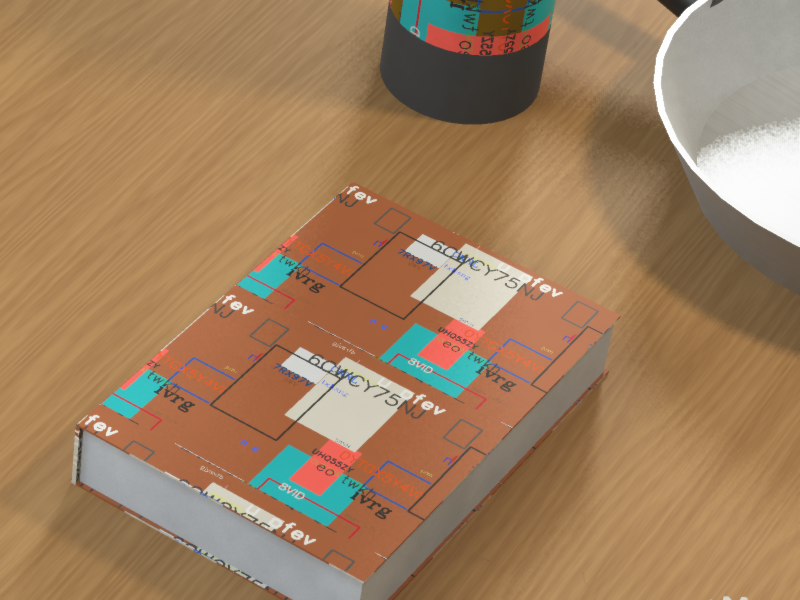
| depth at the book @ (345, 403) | 128 centimetres |
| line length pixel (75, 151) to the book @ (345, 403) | 22 centimetres |
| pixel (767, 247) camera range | 139 centimetres |
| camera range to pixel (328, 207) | 137 centimetres |
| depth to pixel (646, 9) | 156 centimetres |
